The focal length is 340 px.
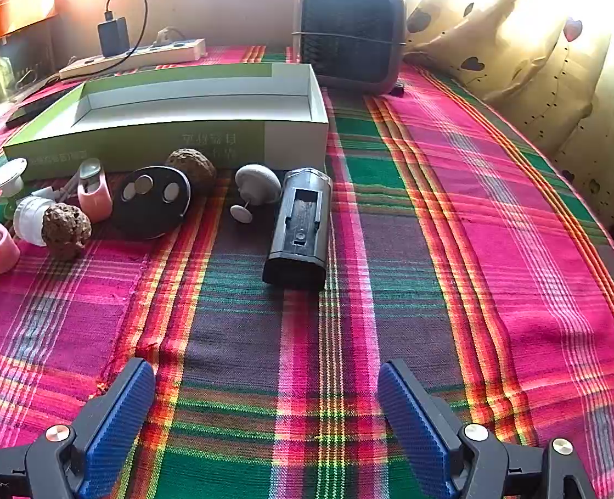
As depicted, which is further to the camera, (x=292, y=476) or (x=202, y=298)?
(x=202, y=298)

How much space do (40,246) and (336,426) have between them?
183 millimetres

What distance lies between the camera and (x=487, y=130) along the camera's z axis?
327 millimetres

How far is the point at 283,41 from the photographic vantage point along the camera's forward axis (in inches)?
21.87

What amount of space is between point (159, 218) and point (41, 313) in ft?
0.25

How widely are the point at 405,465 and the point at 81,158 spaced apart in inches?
9.89

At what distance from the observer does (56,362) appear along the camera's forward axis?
10.6cm

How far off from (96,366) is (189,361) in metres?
0.04

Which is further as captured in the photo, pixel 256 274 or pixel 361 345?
pixel 256 274

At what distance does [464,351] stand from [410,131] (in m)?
0.21

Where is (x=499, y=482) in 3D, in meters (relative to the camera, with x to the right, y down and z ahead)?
(0.044, 0.048, 0.051)

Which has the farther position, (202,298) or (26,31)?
(26,31)

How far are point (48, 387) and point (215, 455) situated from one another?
0.247 ft

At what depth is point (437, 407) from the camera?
0.08 metres

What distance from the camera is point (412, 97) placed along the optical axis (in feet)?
1.21

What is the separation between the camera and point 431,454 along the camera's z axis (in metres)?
0.07

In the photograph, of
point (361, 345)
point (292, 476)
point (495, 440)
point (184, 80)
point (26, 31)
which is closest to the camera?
point (495, 440)

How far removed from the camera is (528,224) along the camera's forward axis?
205mm

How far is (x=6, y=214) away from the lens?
0.17 m

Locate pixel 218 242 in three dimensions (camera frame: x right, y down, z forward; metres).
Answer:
(-0.044, -0.004, 0.164)

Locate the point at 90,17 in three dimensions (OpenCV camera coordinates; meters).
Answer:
(-0.427, -0.506, 0.475)

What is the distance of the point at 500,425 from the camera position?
0.10 meters

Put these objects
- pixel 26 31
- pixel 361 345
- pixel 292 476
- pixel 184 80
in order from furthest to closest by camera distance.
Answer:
pixel 26 31 > pixel 184 80 > pixel 361 345 > pixel 292 476
